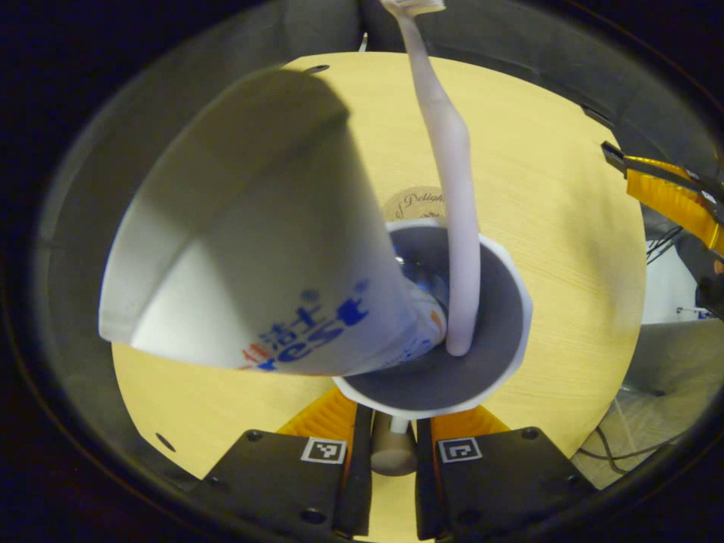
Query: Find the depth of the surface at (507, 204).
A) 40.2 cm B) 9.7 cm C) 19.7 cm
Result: C)
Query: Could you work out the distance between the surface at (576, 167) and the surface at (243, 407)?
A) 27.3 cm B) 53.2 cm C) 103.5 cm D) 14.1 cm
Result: B)
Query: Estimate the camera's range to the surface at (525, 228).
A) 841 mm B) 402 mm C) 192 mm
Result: C)
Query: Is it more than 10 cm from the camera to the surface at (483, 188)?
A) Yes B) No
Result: A)
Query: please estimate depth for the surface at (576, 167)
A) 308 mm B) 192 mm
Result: B)
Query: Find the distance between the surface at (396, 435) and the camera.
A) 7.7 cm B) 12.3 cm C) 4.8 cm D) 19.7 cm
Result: A)
